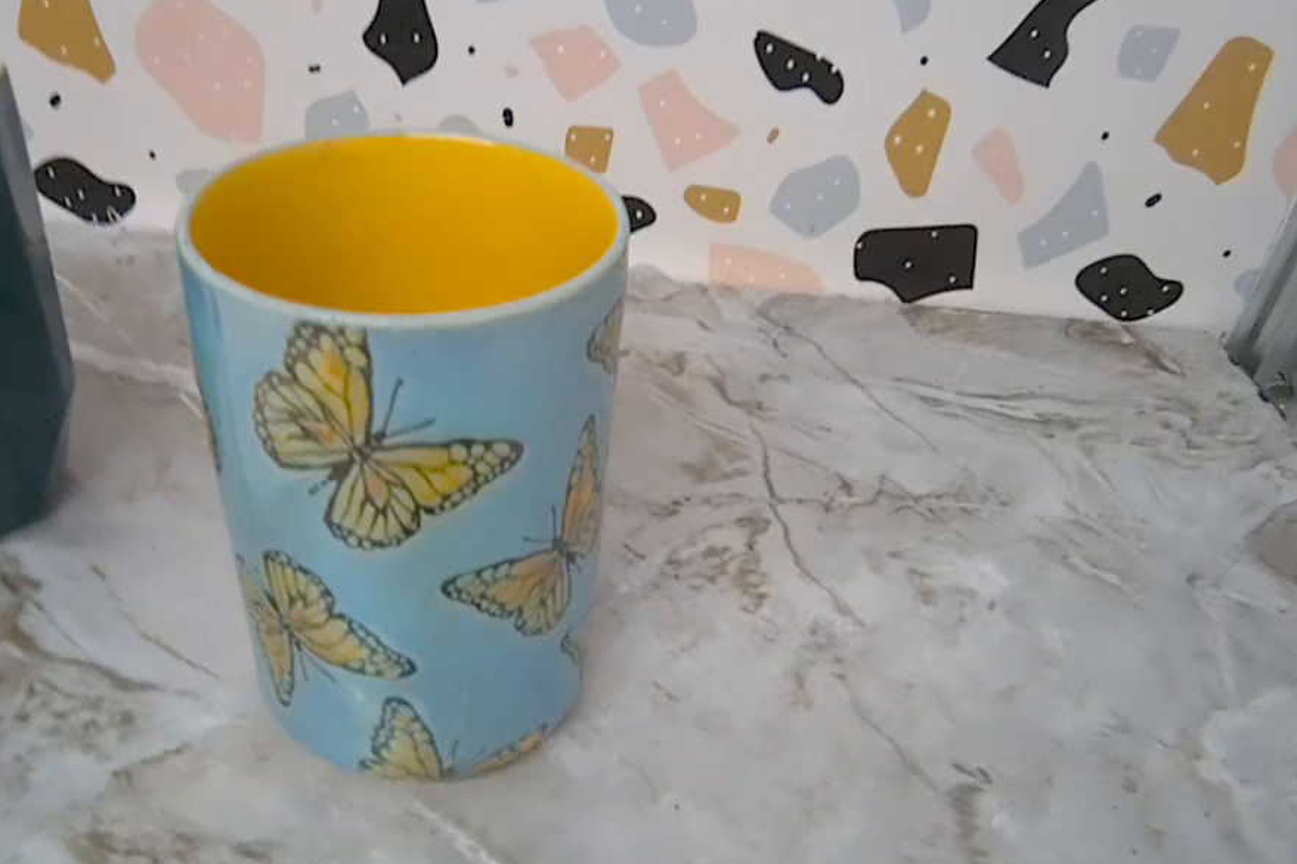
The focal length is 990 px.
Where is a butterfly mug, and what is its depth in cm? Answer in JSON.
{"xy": [405, 275], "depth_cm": 23.2}
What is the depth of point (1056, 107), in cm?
42.6
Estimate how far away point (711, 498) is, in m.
0.326
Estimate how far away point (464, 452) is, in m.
0.174
